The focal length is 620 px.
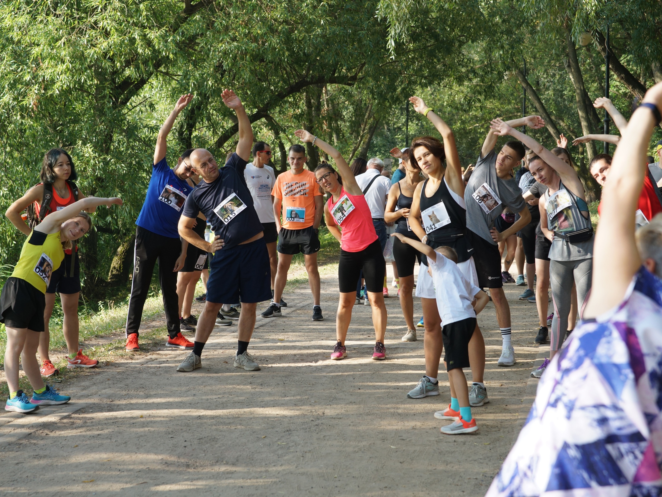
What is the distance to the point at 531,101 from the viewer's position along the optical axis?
31767 millimetres

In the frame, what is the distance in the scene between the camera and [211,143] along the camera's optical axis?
16269 millimetres

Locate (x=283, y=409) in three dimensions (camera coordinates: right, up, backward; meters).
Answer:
(-0.37, -1.27, -4.89)

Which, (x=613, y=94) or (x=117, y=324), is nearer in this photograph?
(x=117, y=324)

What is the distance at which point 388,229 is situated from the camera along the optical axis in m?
10.5

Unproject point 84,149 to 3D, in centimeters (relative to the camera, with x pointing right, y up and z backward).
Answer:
(-459, 185, -1161)

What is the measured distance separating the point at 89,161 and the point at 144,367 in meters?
6.74

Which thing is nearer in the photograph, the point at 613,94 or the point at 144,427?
the point at 144,427

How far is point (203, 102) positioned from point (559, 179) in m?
9.75

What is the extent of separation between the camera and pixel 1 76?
36.7ft

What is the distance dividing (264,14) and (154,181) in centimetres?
694

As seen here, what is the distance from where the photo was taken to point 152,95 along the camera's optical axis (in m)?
17.3

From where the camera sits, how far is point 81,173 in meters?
11.7

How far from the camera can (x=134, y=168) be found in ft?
39.8

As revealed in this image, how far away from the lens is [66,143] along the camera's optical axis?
12.0 meters

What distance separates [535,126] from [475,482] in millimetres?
3197

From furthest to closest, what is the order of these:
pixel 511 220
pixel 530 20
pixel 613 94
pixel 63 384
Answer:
pixel 613 94, pixel 530 20, pixel 511 220, pixel 63 384

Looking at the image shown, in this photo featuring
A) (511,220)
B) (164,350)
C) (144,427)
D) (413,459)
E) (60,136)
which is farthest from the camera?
(60,136)

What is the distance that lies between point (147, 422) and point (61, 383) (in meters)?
1.37

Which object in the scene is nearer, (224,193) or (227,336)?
(224,193)

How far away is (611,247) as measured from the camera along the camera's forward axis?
1.65 m

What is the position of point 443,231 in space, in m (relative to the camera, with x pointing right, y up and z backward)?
(0.90, 0.14, -4.95)

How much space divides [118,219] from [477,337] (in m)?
9.69
